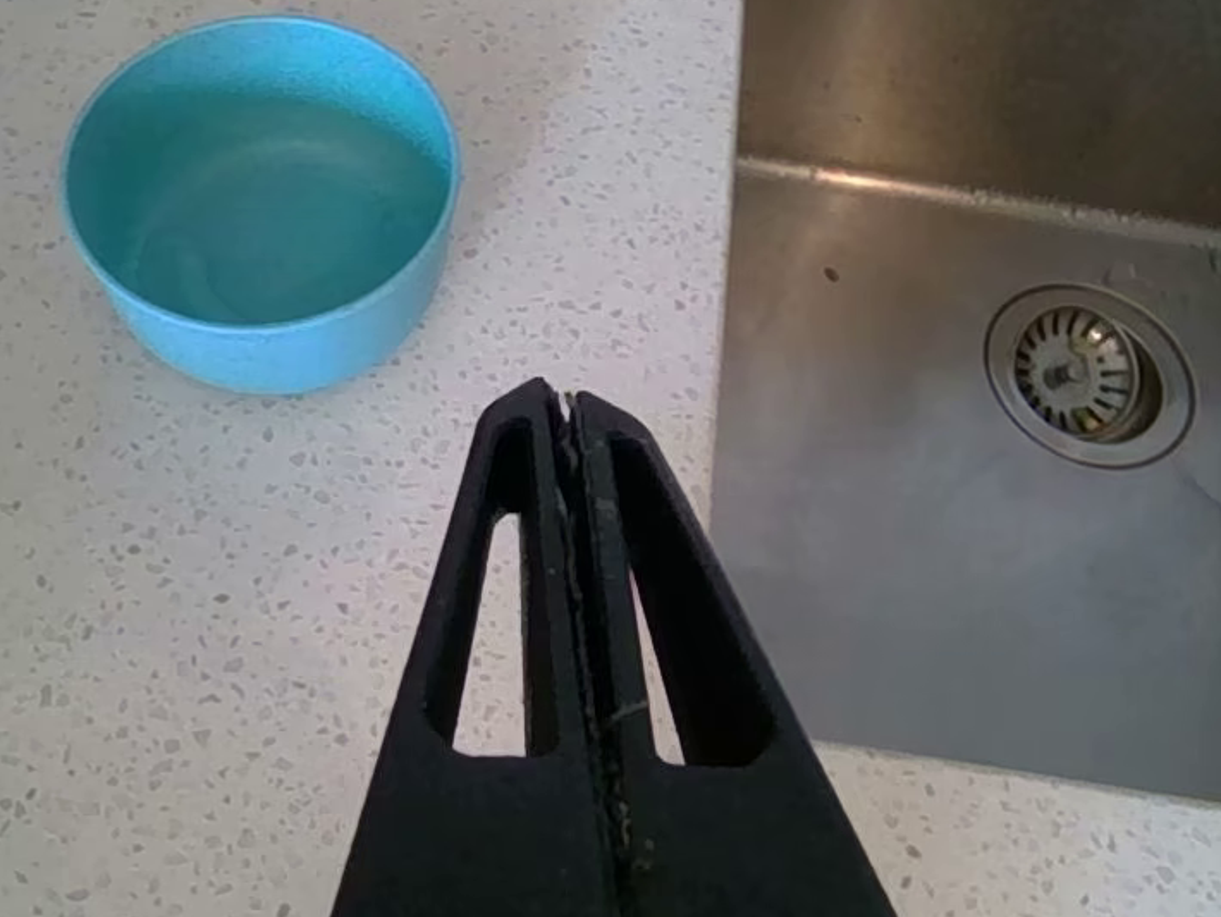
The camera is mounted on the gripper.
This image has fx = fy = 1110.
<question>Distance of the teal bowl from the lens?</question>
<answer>0.385 m</answer>
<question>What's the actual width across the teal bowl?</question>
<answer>0.122 m</answer>
